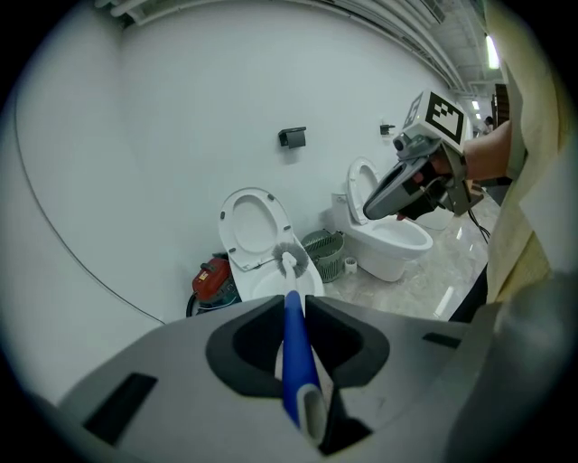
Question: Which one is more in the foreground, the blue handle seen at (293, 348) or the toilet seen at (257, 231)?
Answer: blue handle

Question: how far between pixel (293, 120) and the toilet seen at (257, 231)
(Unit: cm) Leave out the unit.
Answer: 84.5

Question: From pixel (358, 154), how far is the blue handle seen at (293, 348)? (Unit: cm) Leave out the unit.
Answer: 149.3

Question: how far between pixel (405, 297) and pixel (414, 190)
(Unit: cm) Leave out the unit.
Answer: 99.2

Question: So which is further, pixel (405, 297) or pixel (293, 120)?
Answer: pixel (293, 120)

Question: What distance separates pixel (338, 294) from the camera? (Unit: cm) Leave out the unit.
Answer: 91.0

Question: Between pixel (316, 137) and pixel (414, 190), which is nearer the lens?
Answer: pixel (414, 190)

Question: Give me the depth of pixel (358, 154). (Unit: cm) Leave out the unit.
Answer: 113.6

